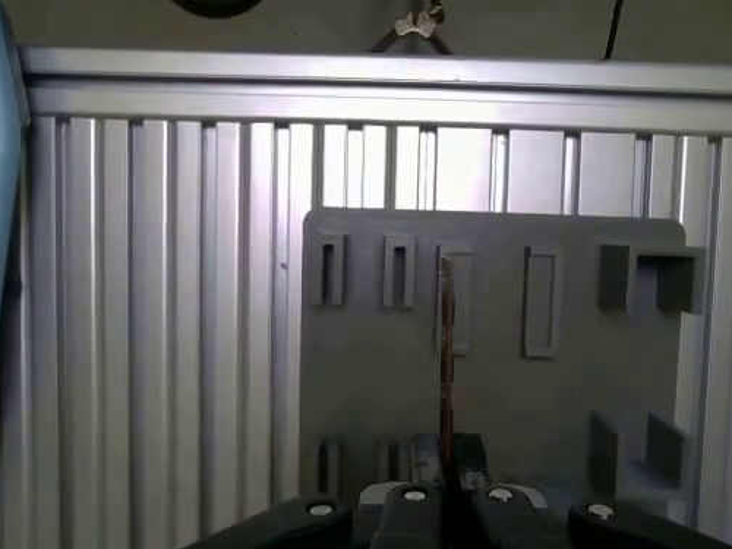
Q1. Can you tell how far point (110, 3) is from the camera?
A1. The camera is 112.4 cm from point (110, 3).

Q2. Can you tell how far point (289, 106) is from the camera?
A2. The camera is 31.4 cm from point (289, 106).

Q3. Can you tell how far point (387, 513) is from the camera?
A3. The camera is 11.0 cm from point (387, 513).

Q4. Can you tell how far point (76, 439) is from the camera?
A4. The camera is 32.9 cm from point (76, 439).

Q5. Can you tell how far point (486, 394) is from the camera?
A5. The camera is 31.1 cm from point (486, 394).

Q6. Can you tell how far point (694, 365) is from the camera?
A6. The camera is 31.3 cm from point (694, 365).

